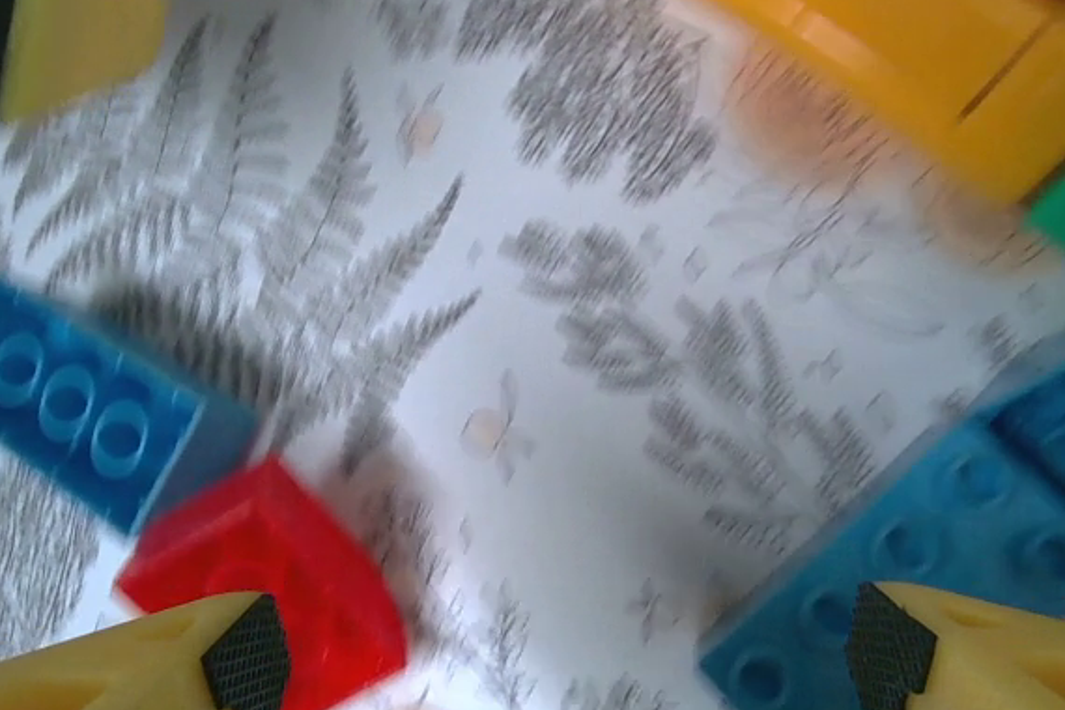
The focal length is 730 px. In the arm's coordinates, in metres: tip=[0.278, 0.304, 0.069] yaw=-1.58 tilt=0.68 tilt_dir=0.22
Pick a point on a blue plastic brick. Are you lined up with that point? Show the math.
Blue plastic brick: at (90, 410)
Going straight down, the gripper lands at: (615, 581)
Gap right in the picture: about -0.108 m
Gap up in the picture: about 0.036 m
Picture right, in the arm's axes = (cos(yaw), sin(yaw)) = (cos(-1.58), sin(-1.58)) = (-0.009, -1.000)
Picture up, in the arm's axes = (-sin(yaw), cos(yaw)) = (1.000, -0.009)
Move = gap right * picture right + gap up * picture up = -0.108 * (-0.009, -1.000) + 0.036 * (1.000, -0.009) = (0.037, 0.108) m
Target = tip + move = (0.278, 0.304) + (0.037, 0.108) = (0.315, 0.412) m
Distance to move = sqrt(0.037^2 + 0.108^2) = 0.114 m
Lined up (within 0.02 m)? 0.114 >= 0.02, so no
